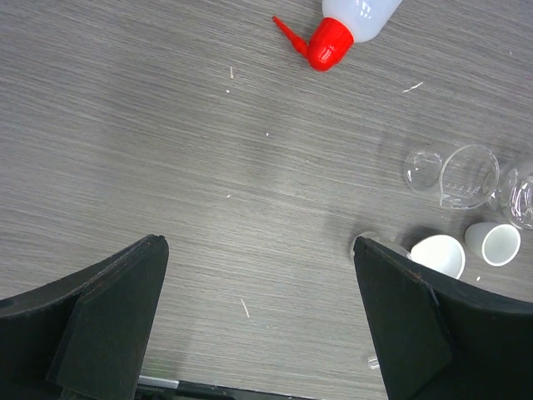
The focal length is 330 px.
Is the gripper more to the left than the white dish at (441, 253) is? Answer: yes
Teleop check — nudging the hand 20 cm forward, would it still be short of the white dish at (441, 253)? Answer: no
